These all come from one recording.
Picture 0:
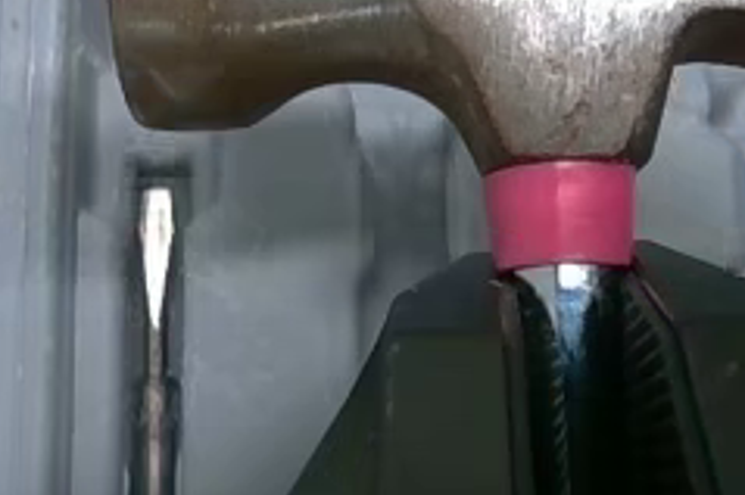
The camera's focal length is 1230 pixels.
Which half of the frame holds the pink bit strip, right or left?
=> Right
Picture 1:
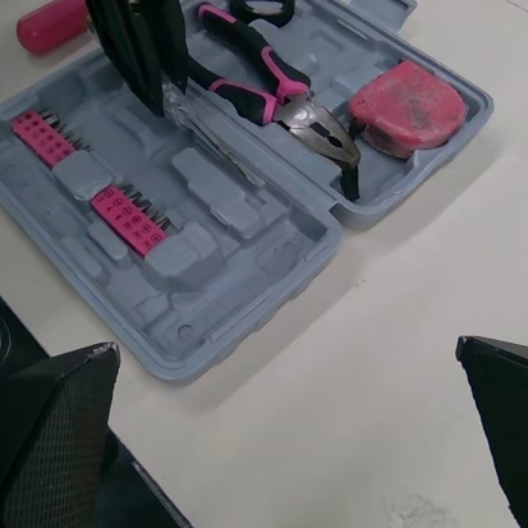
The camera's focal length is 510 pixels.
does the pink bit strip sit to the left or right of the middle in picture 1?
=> Left
